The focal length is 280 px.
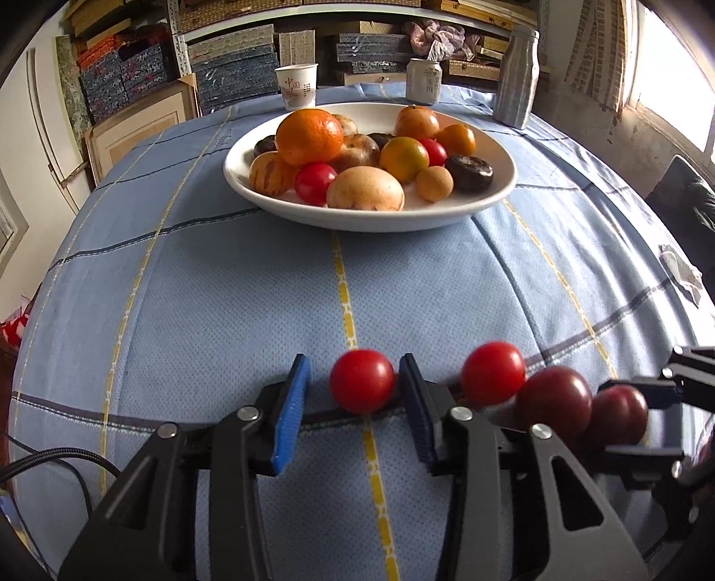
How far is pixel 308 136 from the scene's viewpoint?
151 mm

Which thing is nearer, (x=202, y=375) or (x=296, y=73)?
(x=202, y=375)

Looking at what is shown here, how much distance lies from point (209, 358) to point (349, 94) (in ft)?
1.737

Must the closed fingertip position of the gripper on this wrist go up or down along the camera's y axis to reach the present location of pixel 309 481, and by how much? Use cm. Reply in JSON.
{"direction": "down", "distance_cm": 4.4}

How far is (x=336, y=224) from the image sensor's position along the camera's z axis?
0.488 ft

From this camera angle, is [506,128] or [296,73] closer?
[296,73]

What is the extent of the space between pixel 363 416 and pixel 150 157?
1.633 feet

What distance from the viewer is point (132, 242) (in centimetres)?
19.4

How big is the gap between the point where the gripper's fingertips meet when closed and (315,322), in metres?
0.031

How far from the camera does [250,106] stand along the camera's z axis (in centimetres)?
41.9

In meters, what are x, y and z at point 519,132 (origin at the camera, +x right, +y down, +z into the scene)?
(0.287, -0.280, 0.350)

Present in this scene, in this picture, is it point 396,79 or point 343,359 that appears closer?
point 343,359

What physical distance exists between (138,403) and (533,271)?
26.5 centimetres

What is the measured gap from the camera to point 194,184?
24.4cm

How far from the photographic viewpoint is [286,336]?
139 mm

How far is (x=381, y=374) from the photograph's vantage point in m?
0.103

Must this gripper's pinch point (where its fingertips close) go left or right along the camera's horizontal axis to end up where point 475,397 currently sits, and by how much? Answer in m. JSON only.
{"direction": "right", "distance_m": 0.053}

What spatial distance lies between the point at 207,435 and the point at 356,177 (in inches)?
5.57

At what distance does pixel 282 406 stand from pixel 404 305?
90 millimetres

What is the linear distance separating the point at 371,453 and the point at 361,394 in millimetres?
31

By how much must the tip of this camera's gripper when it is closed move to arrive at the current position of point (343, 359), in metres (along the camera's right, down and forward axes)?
(-0.004, -0.009, -0.023)

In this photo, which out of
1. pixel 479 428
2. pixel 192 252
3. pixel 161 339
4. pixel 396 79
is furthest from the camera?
pixel 396 79

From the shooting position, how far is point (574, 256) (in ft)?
0.567

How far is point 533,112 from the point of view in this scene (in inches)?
45.64

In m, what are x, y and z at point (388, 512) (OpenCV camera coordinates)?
(0.014, 0.090, 0.087)

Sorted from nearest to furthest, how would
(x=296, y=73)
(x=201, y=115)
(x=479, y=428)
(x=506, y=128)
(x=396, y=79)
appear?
1. (x=479, y=428)
2. (x=296, y=73)
3. (x=506, y=128)
4. (x=201, y=115)
5. (x=396, y=79)

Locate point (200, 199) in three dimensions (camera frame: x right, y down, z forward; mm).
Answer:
(-147, -91, 223)
